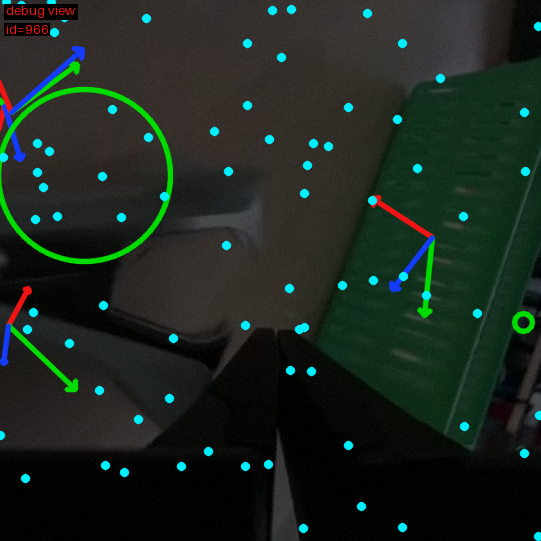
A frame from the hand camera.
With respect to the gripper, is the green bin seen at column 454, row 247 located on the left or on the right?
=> right
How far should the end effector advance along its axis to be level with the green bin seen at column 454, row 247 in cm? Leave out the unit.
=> 6.7
